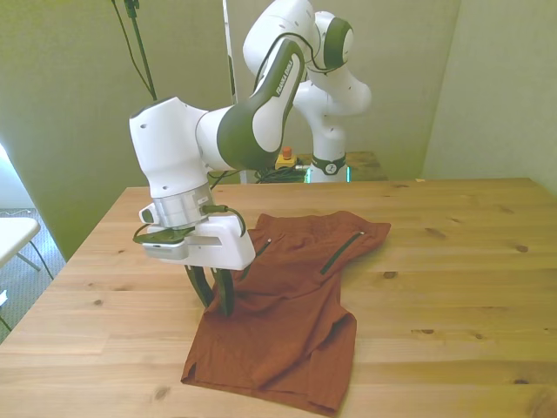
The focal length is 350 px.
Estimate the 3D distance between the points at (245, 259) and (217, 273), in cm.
7.0
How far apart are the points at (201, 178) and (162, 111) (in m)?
0.104
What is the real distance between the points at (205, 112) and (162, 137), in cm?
11.3
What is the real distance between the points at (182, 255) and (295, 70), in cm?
35.4
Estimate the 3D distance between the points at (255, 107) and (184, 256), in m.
0.258
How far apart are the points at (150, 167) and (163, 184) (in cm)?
2.7
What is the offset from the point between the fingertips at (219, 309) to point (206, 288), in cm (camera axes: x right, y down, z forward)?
-2.3, -3.5, 0.4
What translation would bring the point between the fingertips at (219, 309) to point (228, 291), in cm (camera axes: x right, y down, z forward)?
1.9, -3.8, -3.1
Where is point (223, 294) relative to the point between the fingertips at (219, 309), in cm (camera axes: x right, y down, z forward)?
1.2, -3.5, -4.0
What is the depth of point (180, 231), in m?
0.514
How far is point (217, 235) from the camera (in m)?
0.490
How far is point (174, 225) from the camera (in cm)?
49.9
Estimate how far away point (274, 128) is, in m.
0.487
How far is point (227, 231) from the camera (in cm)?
47.6
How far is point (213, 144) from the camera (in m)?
0.499
